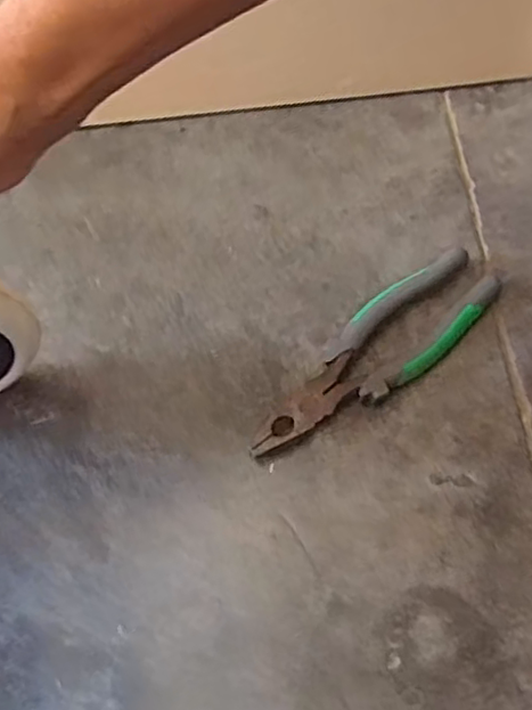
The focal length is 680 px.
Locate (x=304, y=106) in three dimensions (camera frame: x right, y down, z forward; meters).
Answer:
(0.033, -0.203, 0.569)

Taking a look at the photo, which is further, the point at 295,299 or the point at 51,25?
the point at 295,299

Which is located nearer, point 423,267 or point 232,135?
point 423,267

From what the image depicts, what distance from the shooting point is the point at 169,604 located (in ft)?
1.333

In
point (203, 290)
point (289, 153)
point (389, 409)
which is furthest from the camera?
point (289, 153)

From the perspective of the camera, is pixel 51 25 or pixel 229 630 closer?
pixel 51 25

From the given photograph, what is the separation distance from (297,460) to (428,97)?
0.330m

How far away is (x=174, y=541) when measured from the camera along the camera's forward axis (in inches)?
16.65

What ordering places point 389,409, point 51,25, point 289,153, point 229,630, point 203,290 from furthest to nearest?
point 289,153 → point 203,290 → point 389,409 → point 229,630 → point 51,25

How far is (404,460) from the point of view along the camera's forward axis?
0.437 m

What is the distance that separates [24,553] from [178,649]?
113 millimetres

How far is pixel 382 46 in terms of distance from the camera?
0.525 m

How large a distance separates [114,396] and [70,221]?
5.84 inches

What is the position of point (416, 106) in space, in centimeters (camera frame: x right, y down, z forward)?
(12.5, -20.6, 56.7)

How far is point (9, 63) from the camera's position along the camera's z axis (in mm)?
244

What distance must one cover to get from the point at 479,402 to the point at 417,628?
0.154 metres

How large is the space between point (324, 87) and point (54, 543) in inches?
15.59

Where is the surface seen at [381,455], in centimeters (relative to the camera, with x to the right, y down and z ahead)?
(7.5, 6.6, 43.9)

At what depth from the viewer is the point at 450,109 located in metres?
0.563

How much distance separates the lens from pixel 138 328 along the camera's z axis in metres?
0.491

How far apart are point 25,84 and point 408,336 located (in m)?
0.296

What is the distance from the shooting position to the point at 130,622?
403 millimetres

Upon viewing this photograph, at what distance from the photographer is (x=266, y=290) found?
0.501m
